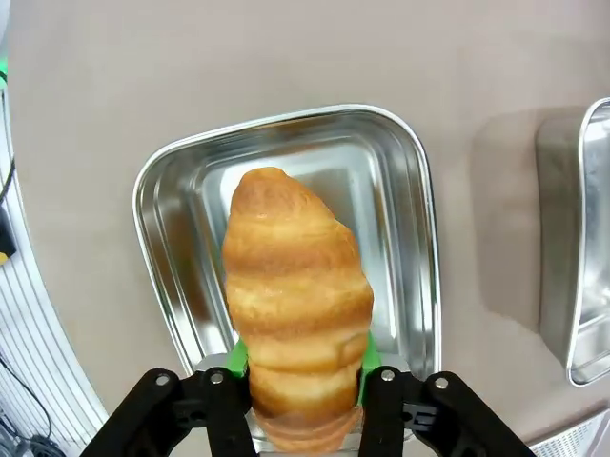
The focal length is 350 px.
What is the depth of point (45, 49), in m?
0.169
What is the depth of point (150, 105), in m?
0.181
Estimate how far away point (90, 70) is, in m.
0.174
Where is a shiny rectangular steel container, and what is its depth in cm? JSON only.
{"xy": [573, 142], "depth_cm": 13.4}
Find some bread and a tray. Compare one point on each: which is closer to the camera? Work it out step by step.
Bread: pixel (299, 294), depth ~ 10.1 cm
Tray: pixel (356, 154), depth ~ 18.0 cm
Comparison: 10.1 < 18.0
Answer: bread
